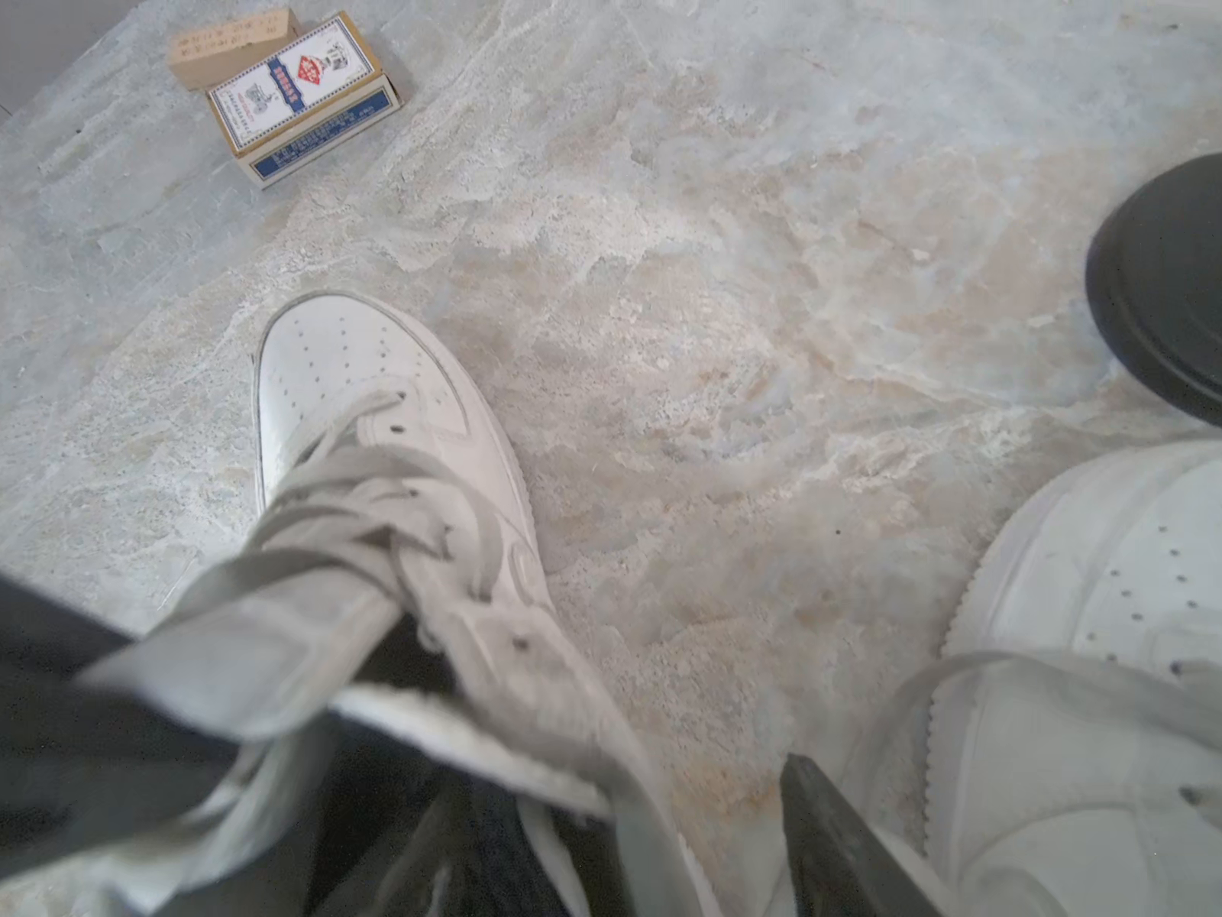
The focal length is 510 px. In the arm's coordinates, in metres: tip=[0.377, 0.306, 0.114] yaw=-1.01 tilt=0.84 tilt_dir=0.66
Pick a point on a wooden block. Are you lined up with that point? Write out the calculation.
Wooden block: pixel (230, 46)
Going straight down, the gripper lands at: (654, 743)
Gap right in the picture ≈ -0.255 m
Gap up in the picture ≈ 0.362 m
Picture right, in the arm's axes = (cos(yaw), sin(yaw)) = (cos(-1.01), sin(-1.01)) = (0.532, -0.847)
Picture up, in the arm's axes = (-sin(yaw), cos(yaw)) = (0.847, 0.532)
Move = gap right · picture right + gap up · picture up = -0.255 · (0.532, -0.847) + 0.362 · (0.847, 0.532) = (0.171, 0.409) m
New position = tip + move = (0.377, 0.306) + (0.171, 0.409) = (0.548, 0.715) m
Length of the move = √(0.171² + 0.409²) = 0.443 m
Lined up (within 0.02 m)? 0.443 ≥ 0.02, so no
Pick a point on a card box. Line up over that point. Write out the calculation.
Card box: pixel (301, 96)
Going straight down, the gripper lands at: (654, 743)
Gap right in the picture ≈ -0.190 m
Gap up in the picture ≈ 0.303 m
Picture right, in the arm's axes = (cos(yaw), sin(yaw)) = (cos(-1.01), sin(-1.01)) = (0.532, -0.847)
Picture up, in the arm's axes = (-sin(yaw), cos(yaw)) = (0.847, 0.532)
Move = gap right · picture right + gap up · picture up = -0.190 · (0.532, -0.847) + 0.303 · (0.847, 0.532) = (0.156, 0.322) m
New position = tip + move = (0.377, 0.306) + (0.156, 0.322) = (0.533, 0.628) m
Length of the move = √(0.156² + 0.322²) = 0.358 m
Already lined up (within 0.02 m)? 0.358 ≥ 0.02, so no
